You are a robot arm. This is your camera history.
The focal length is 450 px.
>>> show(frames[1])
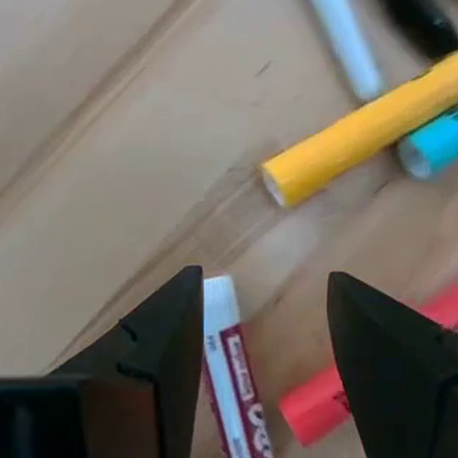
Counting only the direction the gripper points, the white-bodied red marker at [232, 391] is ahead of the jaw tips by 0.02 m.
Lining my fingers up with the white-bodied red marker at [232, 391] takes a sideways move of 0.01 m to the left.
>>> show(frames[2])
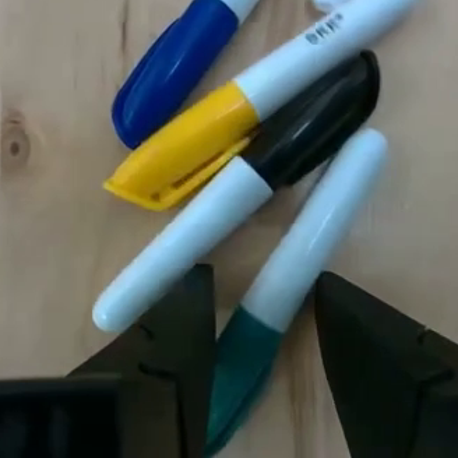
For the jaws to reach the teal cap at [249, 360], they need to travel 0.01 m to the left, 0.01 m down and 0.02 m back.
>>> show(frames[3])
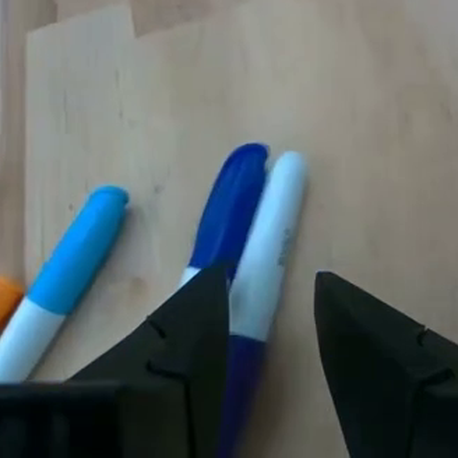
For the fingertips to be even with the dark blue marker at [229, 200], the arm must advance 0.02 m.
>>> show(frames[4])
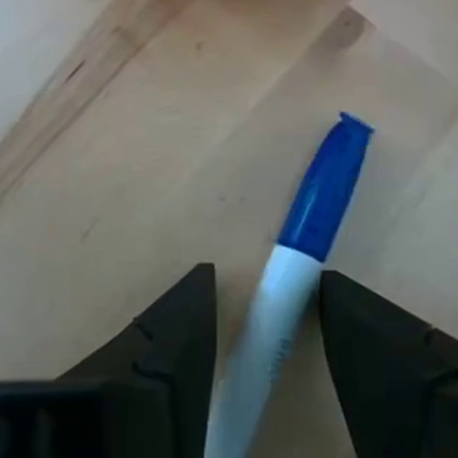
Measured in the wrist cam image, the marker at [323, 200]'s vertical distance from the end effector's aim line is 0.02 m up.
